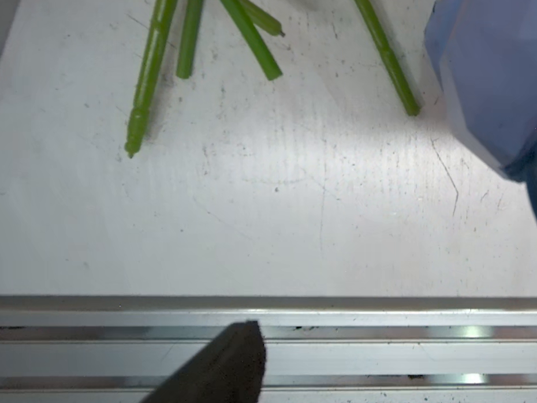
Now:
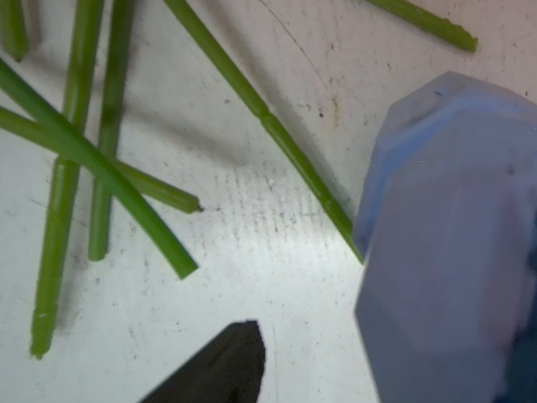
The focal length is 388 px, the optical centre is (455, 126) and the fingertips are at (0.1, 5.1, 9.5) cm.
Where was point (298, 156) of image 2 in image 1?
[366, 6]
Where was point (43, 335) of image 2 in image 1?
[136, 135]
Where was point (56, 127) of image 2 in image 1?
out of view
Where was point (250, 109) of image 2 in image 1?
out of view
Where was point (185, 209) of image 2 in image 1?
[270, 30]
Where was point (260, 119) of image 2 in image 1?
out of view
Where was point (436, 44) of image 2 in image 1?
out of view
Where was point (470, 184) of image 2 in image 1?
out of view
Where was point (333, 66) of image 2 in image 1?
out of view
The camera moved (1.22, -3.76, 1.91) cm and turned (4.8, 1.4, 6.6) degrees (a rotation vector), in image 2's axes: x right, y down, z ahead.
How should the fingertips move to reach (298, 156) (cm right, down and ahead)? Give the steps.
In image 1: (366, 6)
Lens distortion: small, but non-square pixels can throw off triangulation
Depth by eye ≈ 13.8 cm
Right of the camera = (x - centre x) × depth / focal length = (298 - 455) × 13.8 / 388 = -5.6 cm
Down from the camera = (y - centre y) × depth / focal length = (156 - 126) × 13.8 / 388 = 1.1 cm
From the fingertips = (right, down, depth) - fingertips = (-5.6, 1.1, 13.8) - (0.1, 5.1, 9.5) = (-5.7, -4.0, 4.3) cm
If I closed now, would that point be between the fingertips? no
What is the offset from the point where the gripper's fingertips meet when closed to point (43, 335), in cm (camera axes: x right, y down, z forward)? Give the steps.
In image 1: (136, 135)
Lens distortion: small, but non-square pixels can throw off triangulation
Depth by eye ≈ 13.9 cm
Right of the camera ≈ -14.8 cm
Down from the camera ≈ 7.0 cm
From the fingertips = (right, down, depth) - fingertips = (-14.8, 7.0, 13.9) - (0.1, 5.1, 9.5) = (-14.9, 1.9, 4.4) cm
If I closed now, would that point be between the fingertips? no
